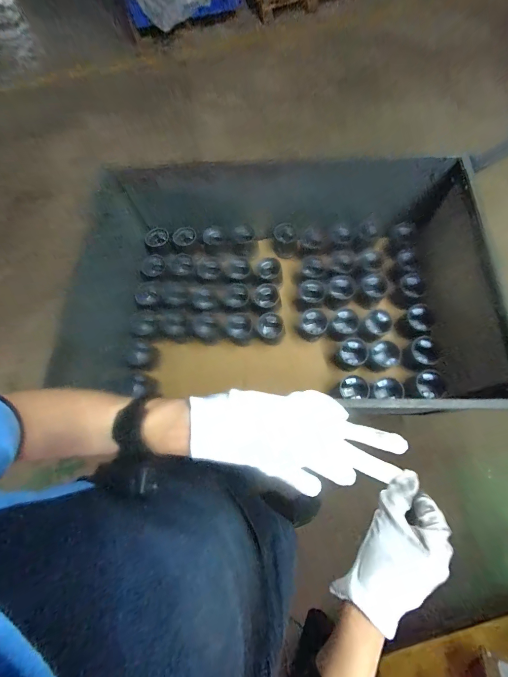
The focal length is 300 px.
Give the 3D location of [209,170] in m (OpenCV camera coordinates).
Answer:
(-0.151, -0.585, 1.027)

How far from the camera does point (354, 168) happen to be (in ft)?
3.398

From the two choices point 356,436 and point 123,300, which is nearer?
point 356,436

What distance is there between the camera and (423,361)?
37.13 inches

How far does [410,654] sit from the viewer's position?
0.960 meters

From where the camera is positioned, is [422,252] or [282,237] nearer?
[422,252]

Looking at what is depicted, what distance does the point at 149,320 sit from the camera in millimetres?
1119

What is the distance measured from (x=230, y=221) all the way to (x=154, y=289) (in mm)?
393

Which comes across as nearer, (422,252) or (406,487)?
(406,487)

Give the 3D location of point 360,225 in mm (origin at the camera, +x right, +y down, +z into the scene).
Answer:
(402, -430, 1096)

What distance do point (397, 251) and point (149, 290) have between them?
3.003ft

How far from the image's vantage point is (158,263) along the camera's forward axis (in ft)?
3.845

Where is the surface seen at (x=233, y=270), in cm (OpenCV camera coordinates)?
(-7.8, -26.1, 113.6)

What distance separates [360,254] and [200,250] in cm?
63.4

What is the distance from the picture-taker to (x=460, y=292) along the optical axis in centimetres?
92.6

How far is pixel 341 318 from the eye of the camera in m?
1.016

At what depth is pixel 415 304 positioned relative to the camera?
100.0 cm

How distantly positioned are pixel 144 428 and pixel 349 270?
93.9 cm

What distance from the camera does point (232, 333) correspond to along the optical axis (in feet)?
3.534

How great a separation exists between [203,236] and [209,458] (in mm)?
1027

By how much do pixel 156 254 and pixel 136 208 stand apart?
0.567 ft
